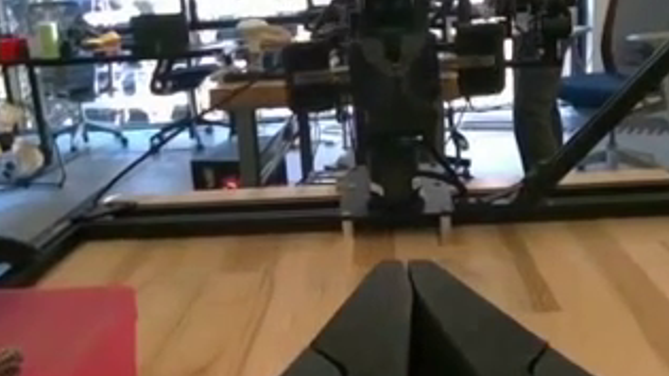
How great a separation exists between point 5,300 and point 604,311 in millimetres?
445

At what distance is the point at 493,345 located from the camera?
0.075 meters

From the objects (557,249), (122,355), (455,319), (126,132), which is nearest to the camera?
(455,319)

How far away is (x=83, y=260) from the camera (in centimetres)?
73.2

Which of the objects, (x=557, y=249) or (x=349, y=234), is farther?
(x=349, y=234)

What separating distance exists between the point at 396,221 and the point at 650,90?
29.6cm

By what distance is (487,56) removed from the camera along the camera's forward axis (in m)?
0.580

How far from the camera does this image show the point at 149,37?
411.6cm

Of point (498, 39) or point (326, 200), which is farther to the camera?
point (326, 200)

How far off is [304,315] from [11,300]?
219 mm

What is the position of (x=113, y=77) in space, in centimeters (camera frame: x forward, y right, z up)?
(455.6, -145.4, 73.1)

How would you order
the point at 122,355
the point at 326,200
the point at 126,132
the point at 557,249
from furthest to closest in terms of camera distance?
the point at 126,132
the point at 326,200
the point at 557,249
the point at 122,355

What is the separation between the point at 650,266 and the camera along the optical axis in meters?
0.604

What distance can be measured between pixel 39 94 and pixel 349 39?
4268 millimetres

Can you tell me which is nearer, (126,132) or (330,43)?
(330,43)

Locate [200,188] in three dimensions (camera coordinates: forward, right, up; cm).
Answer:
(266.6, -51.2, 0.1)

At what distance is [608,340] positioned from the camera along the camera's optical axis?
19.29 inches

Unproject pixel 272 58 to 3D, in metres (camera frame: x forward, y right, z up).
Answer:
(2.137, -0.189, 0.402)

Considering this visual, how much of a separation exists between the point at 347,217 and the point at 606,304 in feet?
0.971

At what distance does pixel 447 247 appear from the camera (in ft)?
2.249

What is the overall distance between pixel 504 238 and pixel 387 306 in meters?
0.629

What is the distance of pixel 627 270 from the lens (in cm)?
59.8

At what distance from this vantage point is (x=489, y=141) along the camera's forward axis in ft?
12.560
